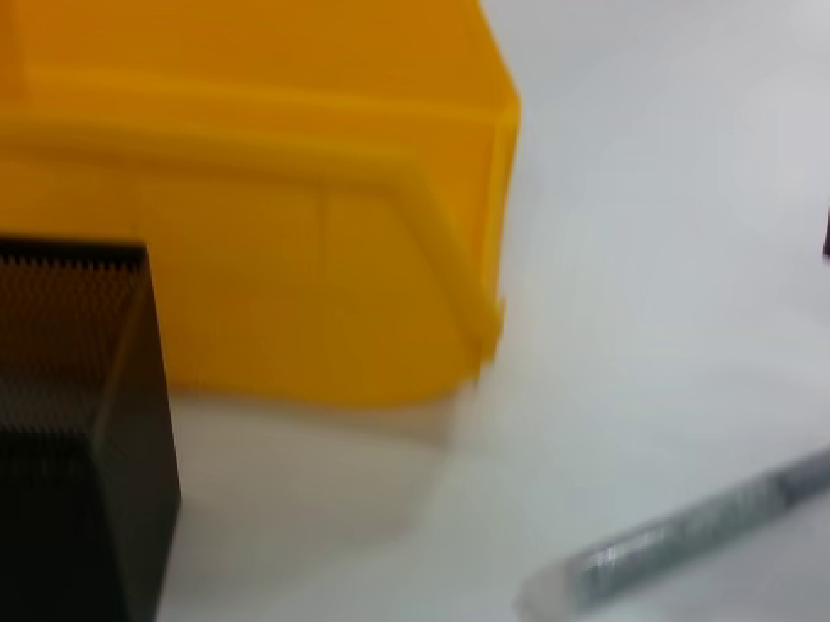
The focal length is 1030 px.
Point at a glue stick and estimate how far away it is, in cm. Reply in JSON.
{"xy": [682, 541], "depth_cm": 34.8}
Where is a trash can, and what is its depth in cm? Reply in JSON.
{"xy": [208, 203], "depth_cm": 32.8}
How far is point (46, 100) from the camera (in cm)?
44.7
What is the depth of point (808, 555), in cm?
35.2
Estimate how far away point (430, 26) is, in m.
0.403
